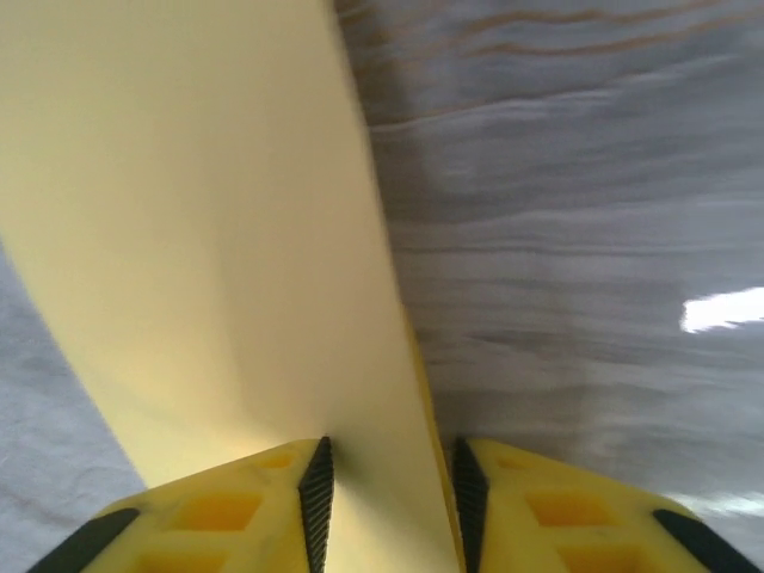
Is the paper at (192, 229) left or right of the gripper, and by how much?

1.5in to the left.

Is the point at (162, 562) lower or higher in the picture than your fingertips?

Lower.

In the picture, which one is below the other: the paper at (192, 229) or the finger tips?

The finger tips.

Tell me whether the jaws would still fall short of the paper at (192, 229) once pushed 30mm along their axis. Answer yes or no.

No.

